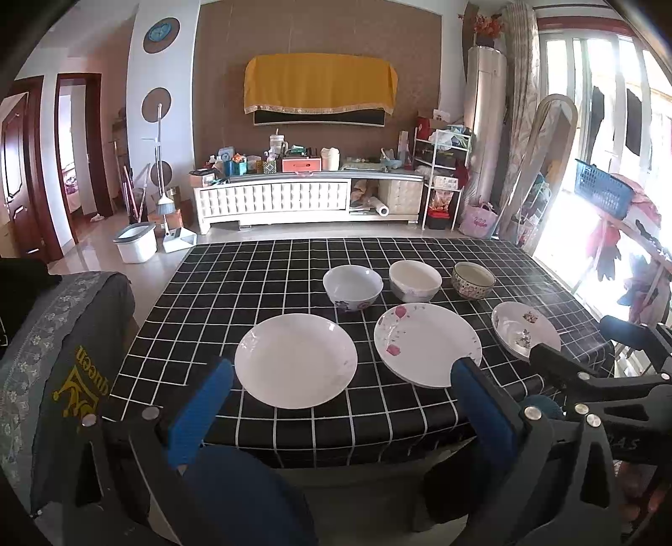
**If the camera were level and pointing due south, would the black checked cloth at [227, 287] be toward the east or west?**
east

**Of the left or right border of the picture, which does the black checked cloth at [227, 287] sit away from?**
right

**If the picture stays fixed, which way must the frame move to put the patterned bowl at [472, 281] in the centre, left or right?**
right

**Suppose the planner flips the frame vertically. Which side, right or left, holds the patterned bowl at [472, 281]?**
right

